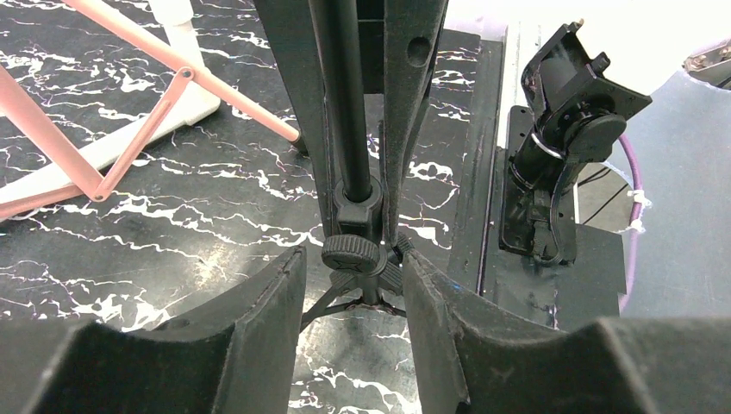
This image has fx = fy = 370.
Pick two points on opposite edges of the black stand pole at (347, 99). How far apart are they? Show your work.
Real size ≈ 1.0 cm
Edges: (326, 102), (363, 98)
Size in pixels = √((363 − 326)² + (102 − 98)²) = 37 px
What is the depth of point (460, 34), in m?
0.543
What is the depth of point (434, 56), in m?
0.133
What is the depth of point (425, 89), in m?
0.138
